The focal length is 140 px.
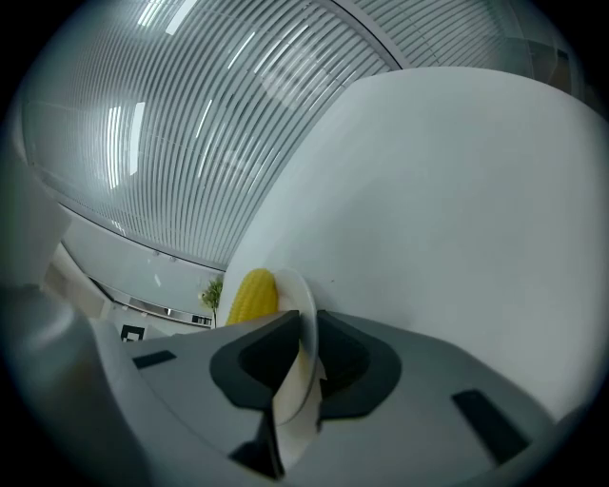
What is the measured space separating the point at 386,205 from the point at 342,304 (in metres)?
0.080

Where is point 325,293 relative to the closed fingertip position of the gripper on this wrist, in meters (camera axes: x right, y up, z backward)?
(0.024, 0.009, -0.010)

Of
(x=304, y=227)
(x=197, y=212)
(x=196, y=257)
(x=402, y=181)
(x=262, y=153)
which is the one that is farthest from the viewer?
(x=196, y=257)

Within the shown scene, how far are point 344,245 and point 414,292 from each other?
6.3cm

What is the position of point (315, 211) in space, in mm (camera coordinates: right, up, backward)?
(12, 36, -173)

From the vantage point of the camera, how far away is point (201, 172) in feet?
1.223

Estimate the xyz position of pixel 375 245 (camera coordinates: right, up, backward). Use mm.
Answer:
(48, -3, -93)

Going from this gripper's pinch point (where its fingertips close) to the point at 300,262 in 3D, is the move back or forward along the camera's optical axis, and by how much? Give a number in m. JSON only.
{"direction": "forward", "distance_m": 0.057}

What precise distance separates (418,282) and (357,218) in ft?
0.222

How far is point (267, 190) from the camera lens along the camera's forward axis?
47.2 centimetres

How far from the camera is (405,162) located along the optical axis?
90 mm

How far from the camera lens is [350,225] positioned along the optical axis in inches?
4.66

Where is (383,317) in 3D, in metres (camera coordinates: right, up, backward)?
(0.046, -0.044, -0.072)

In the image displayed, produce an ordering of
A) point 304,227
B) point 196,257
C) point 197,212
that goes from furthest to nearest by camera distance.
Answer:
point 196,257
point 197,212
point 304,227

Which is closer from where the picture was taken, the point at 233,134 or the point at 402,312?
the point at 402,312

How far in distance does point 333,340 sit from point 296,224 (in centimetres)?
15.3

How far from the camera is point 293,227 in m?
0.207

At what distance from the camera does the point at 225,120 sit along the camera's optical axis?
0.288 metres

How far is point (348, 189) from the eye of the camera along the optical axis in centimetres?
13.6

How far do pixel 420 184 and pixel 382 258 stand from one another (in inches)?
2.24

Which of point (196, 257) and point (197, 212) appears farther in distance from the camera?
point (196, 257)

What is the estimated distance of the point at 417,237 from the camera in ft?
0.234

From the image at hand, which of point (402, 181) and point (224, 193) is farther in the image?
point (224, 193)

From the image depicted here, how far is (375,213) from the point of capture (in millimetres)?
101

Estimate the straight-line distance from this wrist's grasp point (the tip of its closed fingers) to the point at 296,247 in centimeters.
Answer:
8.7

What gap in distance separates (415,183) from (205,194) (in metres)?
0.566

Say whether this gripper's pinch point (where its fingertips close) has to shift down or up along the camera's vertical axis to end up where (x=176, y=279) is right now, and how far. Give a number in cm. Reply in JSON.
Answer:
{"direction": "down", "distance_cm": 19.4}
